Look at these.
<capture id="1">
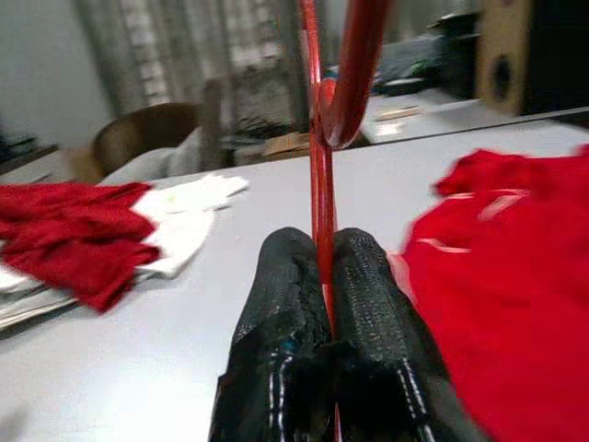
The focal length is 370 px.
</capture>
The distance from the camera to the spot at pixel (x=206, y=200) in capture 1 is 66.9 centimetres.
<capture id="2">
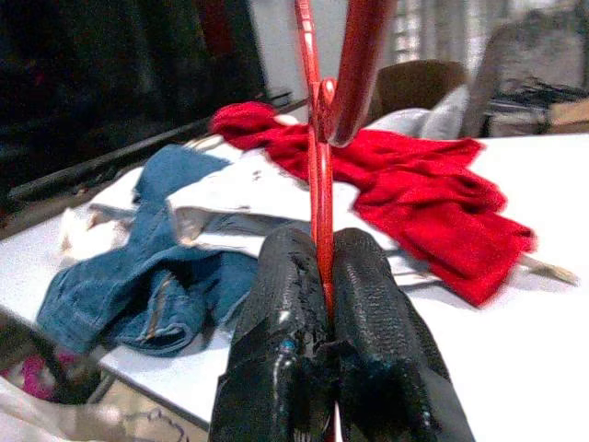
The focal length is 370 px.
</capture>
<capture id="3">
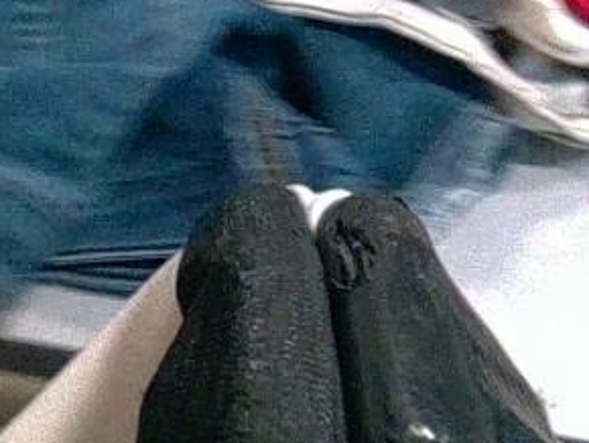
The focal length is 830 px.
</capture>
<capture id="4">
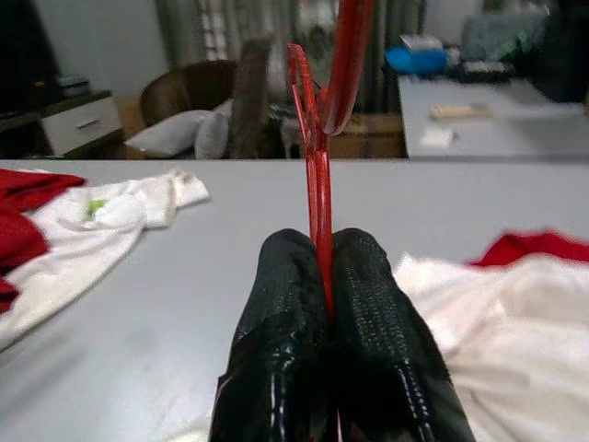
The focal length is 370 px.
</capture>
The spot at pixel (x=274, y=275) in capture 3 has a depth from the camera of 7.2 centimetres.
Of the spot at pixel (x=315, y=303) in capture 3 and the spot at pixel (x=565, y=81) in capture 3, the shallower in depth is the spot at pixel (x=315, y=303) in capture 3.
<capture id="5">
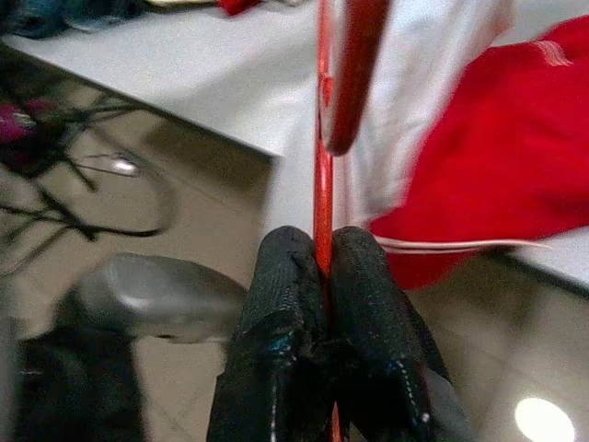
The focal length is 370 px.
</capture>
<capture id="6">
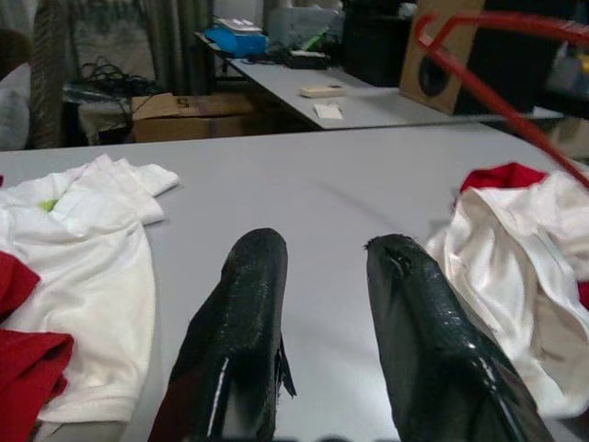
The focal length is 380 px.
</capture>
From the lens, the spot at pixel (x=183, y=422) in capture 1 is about 27.1 centimetres away.
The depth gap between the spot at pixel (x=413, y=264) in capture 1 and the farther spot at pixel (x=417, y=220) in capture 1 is 8.2 centimetres.
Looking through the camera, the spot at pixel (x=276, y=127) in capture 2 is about 40.7 centimetres away.
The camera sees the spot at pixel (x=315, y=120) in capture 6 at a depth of 77.5 centimetres.
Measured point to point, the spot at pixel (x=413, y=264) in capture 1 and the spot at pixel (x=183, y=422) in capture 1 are 24.3 centimetres apart.
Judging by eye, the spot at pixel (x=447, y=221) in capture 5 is 22.3 centimetres from the camera.
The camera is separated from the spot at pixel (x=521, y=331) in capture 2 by 28.7 centimetres.
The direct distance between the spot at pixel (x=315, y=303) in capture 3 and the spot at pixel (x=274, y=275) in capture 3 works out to 0.4 centimetres.
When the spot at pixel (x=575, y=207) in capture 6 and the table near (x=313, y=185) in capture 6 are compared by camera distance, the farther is the table near (x=313, y=185) in capture 6.
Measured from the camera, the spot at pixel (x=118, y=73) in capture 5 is 44.0 centimetres away.
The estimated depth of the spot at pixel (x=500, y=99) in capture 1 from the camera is 95.0 centimetres.
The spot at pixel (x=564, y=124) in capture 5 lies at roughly 24.4 centimetres from the camera.
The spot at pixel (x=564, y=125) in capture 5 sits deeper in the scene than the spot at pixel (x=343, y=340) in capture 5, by 18.2 centimetres.
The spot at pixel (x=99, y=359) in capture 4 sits 30.2 centimetres from the camera.
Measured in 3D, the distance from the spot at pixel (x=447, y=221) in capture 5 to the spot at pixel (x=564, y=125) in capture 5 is 10.9 centimetres.
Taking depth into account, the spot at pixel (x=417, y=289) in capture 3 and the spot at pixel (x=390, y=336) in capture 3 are 0.7 centimetres apart.
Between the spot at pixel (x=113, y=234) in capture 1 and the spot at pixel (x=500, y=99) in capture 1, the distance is 94.9 centimetres.
